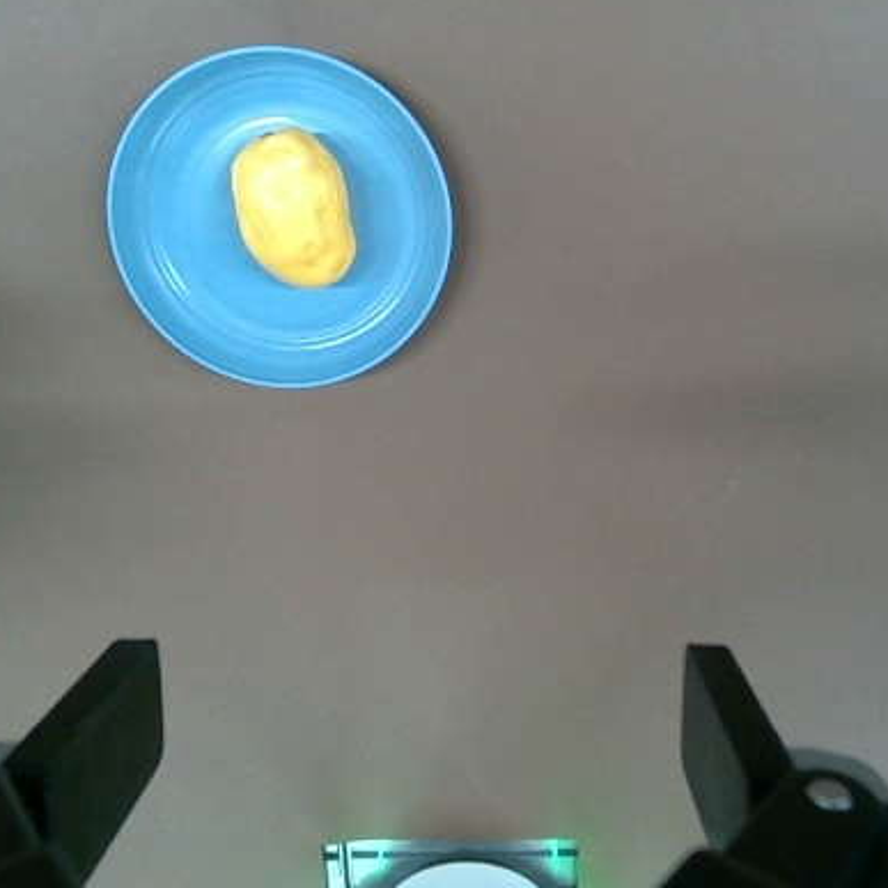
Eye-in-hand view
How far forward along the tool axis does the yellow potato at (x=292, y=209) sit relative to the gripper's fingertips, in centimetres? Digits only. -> 33.0
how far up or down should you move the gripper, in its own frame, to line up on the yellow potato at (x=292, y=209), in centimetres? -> up: 9.3
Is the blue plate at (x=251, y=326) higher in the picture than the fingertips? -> yes
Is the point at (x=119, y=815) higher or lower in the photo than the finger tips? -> lower
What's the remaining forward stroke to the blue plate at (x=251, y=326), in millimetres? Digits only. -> 387
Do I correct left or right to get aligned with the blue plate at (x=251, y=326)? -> left
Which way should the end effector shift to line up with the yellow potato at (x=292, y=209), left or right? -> left
